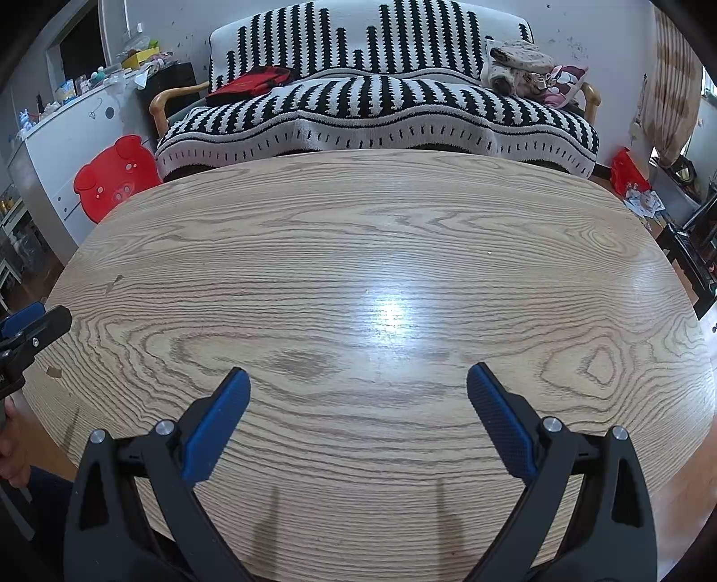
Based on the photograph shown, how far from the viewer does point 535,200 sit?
31.7 centimetres

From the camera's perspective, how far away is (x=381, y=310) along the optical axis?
0.222m

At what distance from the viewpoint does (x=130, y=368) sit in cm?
19.3

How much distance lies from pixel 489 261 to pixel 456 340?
9.9 centimetres

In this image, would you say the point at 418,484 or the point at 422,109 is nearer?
the point at 418,484

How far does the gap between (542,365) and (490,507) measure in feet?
0.380

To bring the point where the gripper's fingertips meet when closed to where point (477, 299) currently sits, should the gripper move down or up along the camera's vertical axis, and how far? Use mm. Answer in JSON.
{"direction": "up", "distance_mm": 31}

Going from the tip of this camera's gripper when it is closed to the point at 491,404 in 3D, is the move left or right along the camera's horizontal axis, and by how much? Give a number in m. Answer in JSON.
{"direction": "right", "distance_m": 0.047}

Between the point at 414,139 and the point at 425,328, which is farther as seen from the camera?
the point at 414,139

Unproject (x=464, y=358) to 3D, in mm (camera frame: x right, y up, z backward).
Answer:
(77, -49, -190)

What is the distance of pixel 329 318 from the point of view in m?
0.220

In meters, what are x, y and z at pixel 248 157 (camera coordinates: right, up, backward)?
(-0.357, 0.437, -0.755)

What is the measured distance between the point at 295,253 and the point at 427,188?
0.630 feet

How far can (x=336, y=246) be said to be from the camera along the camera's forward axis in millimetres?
272

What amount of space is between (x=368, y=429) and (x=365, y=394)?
0.025 metres

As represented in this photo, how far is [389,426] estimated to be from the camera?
0.164 metres

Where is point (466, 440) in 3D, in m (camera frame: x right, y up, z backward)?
(0.070, -0.097, -0.153)

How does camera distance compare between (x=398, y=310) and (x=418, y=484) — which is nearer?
(x=418, y=484)

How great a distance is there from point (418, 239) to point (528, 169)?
0.306m

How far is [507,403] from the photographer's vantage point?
7.9 cm

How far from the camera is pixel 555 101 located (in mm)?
609

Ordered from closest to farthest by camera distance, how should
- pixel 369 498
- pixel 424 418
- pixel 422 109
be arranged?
pixel 369 498 < pixel 424 418 < pixel 422 109

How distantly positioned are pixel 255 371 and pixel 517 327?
0.702ft

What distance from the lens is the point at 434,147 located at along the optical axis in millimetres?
718

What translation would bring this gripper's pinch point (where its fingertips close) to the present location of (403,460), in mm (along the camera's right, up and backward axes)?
(26, -70, -20)

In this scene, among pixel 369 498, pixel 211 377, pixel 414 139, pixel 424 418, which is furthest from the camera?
pixel 414 139

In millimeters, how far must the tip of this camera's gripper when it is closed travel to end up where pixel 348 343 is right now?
77
